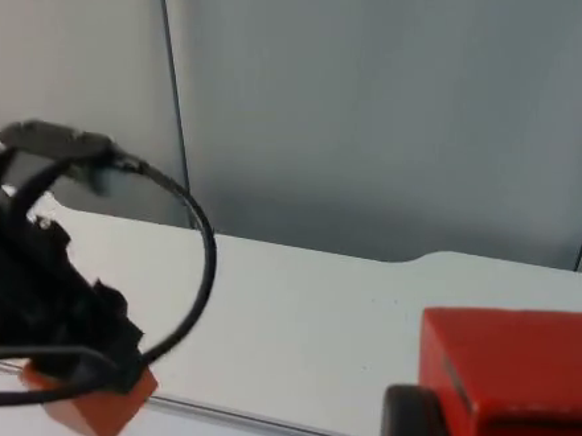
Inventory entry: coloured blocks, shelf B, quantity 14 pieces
**Question:** Distance from camera to the surface at 136,386: does it exceed 30 inches?
**Answer:** No.

**Question:** Please report the distance between the lens and the surface at 128,394. [inches] Don't use digits.
**Answer:** Eighteen inches.

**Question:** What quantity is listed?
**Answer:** 14 pieces

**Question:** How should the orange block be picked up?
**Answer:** Grip it gently on two opposite flat sides, keeping clear of the black cable nearby.

**Question:** Tell me the distance from the viewpoint to the surface at 166,420. [inches] Don't use digits.
**Answer:** Twenty-four inches.

**Question:** Depth comparison between the orange cube @ 93,407 and the surface at 236,198: which is farther?
**Answer:** The surface at 236,198.

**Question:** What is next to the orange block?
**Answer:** A black mechanical part with a looping cable is right next to the orange block.

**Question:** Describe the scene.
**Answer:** A white surface stands in front of plain grey panels. On the left is a blurry black mechanical part with a looping cable and an orange block beside it. A blurry red block-like object fills the lower right corner.

